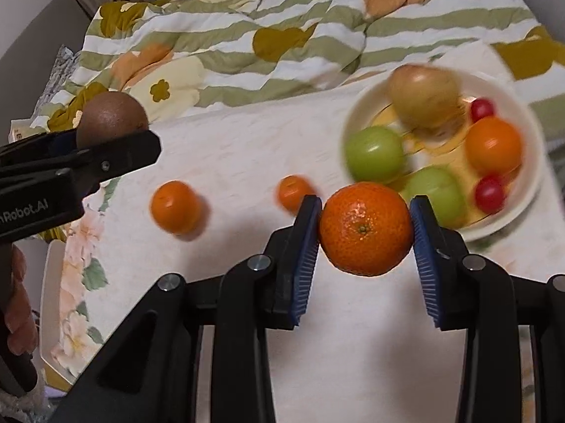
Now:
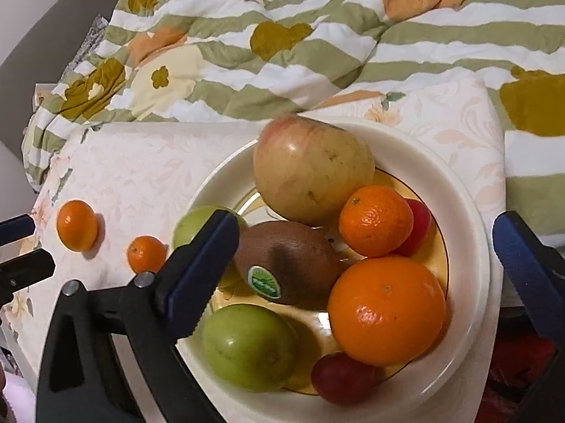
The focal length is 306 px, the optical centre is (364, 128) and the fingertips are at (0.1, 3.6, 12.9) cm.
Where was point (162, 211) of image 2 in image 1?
[284, 162]
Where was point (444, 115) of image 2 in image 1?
[473, 63]
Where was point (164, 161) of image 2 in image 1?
[263, 128]
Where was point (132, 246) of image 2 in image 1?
[283, 185]
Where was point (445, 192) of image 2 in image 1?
[505, 96]
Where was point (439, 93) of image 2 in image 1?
[463, 52]
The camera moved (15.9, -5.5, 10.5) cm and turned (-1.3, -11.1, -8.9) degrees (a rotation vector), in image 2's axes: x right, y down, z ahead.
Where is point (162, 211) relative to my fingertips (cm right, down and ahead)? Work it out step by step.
In image 1: (284, 162)
Lens distortion: too large to triangulate
Estimated depth ≈ 23.0 cm
Right of the camera ≈ -18.6 cm
Down from the camera ≈ 7.6 cm
Offset = (right, down, depth) - fingertips = (-18.6, 7.6, 23.0) - (0.1, 3.6, 12.9) = (-18.7, 4.0, 10.1) cm
Would the fingertips close on that exact spot? no
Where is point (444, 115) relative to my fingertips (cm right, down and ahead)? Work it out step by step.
In image 1: (473, 63)
Lens distortion: too large to triangulate
Estimated depth ≈ 22.6 cm
Right of the camera ≈ 6.1 cm
Down from the camera ≈ -1.0 cm
Offset = (right, down, depth) - fingertips = (6.1, -1.0, 22.6) - (0.1, 3.6, 12.9) = (6.0, -4.6, 9.7) cm
Would the fingertips close on that exact spot? no
